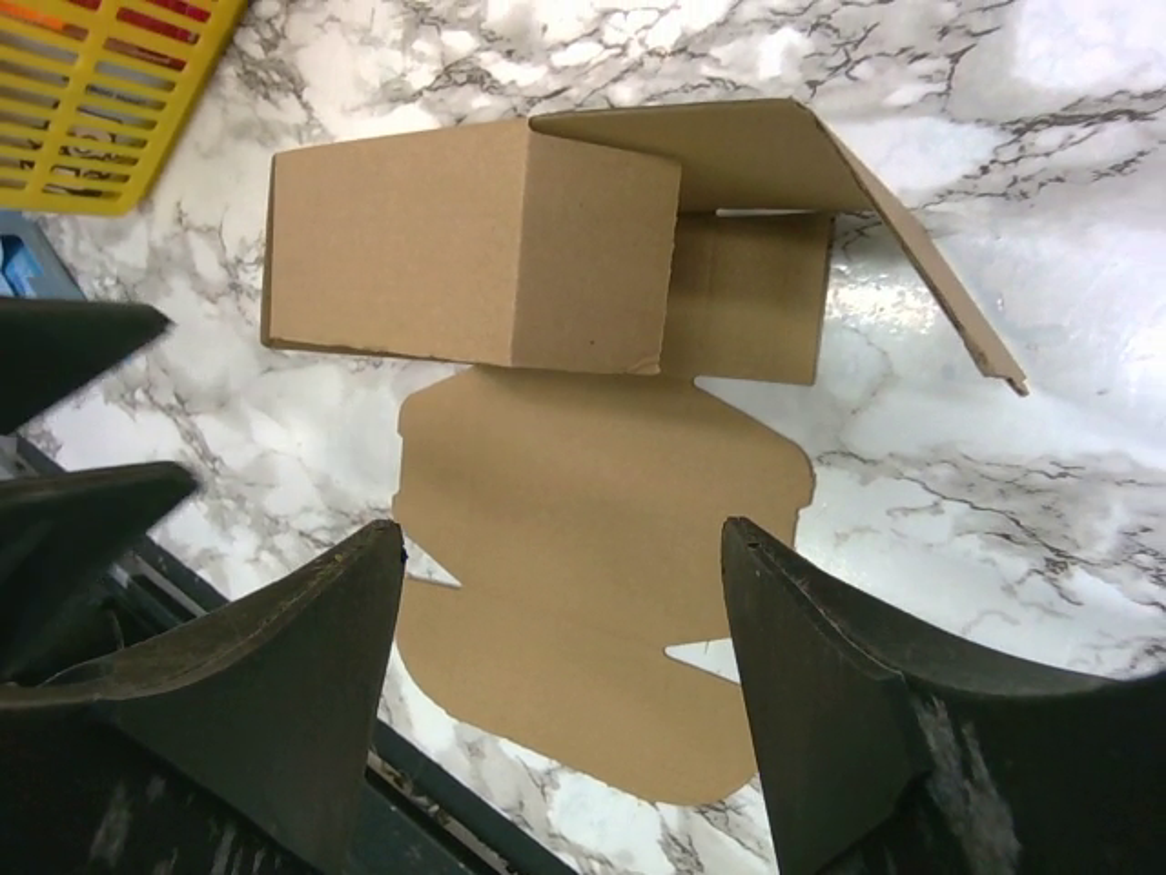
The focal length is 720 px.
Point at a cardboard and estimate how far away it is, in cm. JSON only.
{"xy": [503, 241], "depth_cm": 17.4}
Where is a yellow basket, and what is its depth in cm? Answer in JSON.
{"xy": [102, 77], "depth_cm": 37.8}
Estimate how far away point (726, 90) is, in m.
0.25
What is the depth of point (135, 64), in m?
0.38
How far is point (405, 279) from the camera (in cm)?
19.4
